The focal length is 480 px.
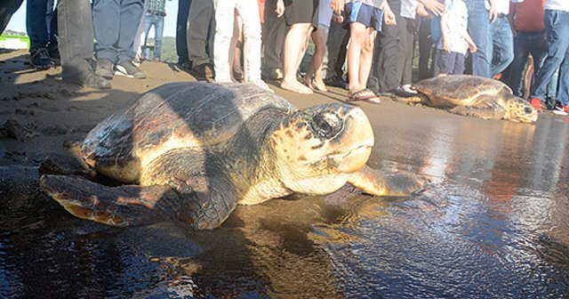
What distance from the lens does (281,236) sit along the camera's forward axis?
1.47 metres

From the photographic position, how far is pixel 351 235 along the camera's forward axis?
4.98 ft

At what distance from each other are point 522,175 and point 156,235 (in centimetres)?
217

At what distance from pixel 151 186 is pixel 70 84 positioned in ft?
9.05

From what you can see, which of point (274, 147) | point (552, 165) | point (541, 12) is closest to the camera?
point (274, 147)

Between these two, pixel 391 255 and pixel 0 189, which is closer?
pixel 391 255

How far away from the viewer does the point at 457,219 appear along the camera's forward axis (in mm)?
1754

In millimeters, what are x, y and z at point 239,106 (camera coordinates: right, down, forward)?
(-187, -180, 2002)

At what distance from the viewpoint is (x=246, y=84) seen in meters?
2.29

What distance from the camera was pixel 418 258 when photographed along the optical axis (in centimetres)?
134

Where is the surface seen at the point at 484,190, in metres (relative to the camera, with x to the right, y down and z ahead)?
(0.94, 0.19, 2.25)

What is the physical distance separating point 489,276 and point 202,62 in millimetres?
4471

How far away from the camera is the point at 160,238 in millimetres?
1362

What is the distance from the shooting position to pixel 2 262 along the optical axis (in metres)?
1.12

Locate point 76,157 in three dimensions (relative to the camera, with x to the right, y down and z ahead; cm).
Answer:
(-99, 4, 227)

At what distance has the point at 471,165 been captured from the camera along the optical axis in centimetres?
287

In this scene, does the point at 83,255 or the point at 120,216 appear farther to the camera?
the point at 120,216

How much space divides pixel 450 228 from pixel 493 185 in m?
0.89

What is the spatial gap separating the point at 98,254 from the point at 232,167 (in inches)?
27.2

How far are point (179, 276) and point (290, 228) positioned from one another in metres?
0.51

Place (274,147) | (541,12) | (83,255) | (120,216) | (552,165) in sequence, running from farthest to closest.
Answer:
(541,12), (552,165), (274,147), (120,216), (83,255)

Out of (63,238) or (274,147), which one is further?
(274,147)

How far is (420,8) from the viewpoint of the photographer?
23.8 ft
